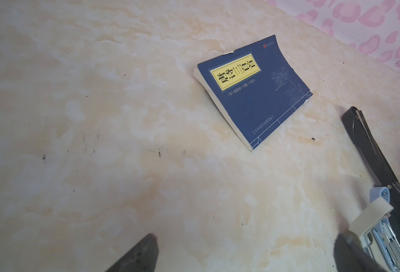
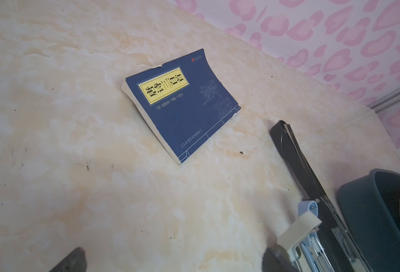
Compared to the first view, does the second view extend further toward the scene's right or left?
right

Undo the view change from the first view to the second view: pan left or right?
left

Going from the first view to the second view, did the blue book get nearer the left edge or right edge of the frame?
left edge

